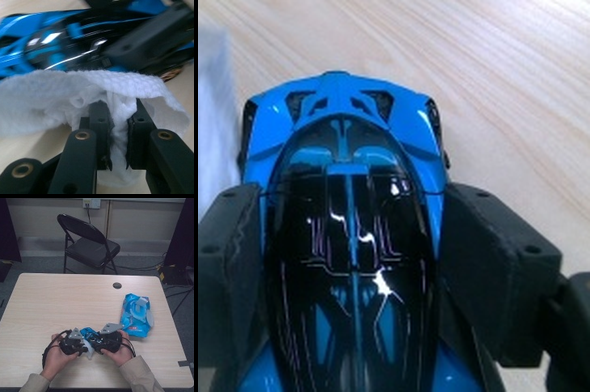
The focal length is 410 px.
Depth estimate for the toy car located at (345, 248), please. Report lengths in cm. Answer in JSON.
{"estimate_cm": 9.8}

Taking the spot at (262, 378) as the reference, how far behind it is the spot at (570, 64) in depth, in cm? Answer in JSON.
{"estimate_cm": 12.5}

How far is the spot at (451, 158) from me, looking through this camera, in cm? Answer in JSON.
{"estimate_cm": 16.4}

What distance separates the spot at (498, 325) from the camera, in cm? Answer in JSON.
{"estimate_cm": 7.5}

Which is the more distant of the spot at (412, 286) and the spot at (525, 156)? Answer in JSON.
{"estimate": "spot at (525, 156)"}

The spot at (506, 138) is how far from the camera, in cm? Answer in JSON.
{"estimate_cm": 17.3}

